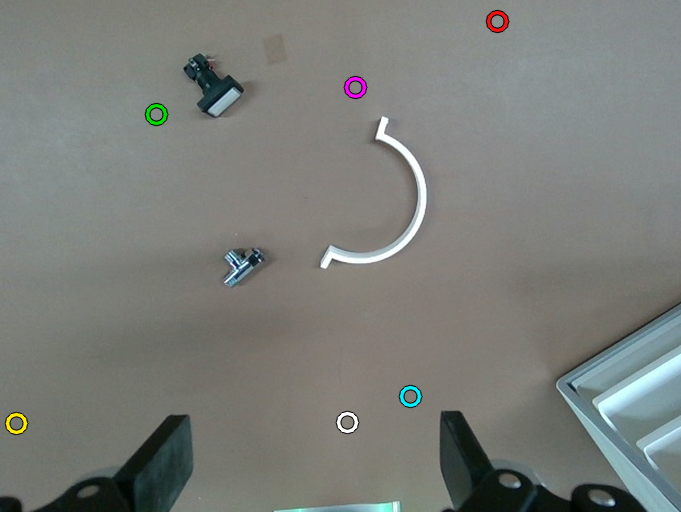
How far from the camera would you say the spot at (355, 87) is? 49.9 cm
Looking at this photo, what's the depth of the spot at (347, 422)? 59.5 cm
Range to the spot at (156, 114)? 51.0 cm
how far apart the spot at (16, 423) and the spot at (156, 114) 48.4 cm
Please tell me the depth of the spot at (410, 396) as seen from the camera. 58.4 cm
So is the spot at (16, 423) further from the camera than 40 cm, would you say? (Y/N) Y
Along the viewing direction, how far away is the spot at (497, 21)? 48.1 cm
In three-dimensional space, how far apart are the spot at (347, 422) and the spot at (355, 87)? 44.4 cm
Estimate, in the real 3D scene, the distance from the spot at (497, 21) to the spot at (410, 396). 48.0 cm
